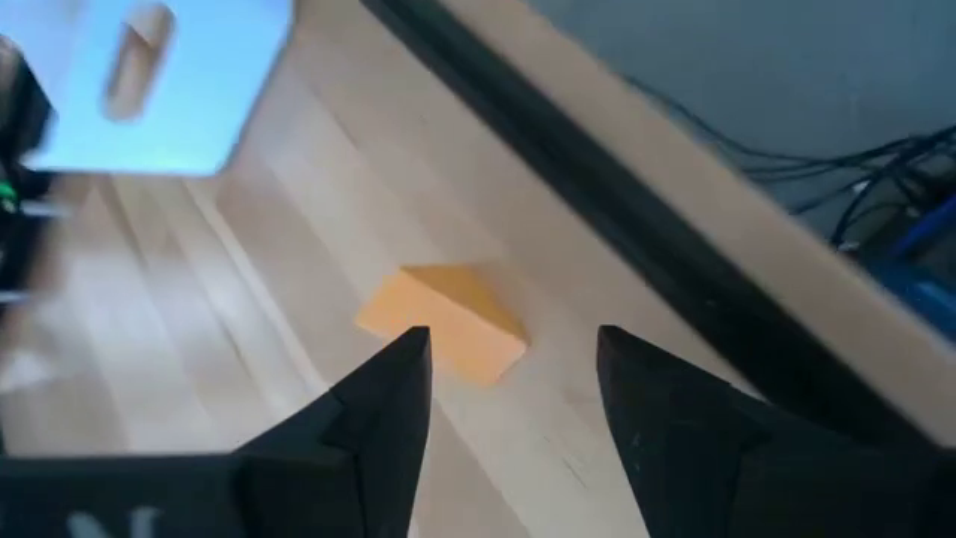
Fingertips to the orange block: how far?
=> Something like 6.4 centimeters.
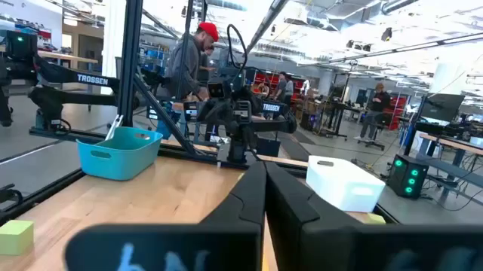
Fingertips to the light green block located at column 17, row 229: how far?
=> Something like 38.2 centimeters.
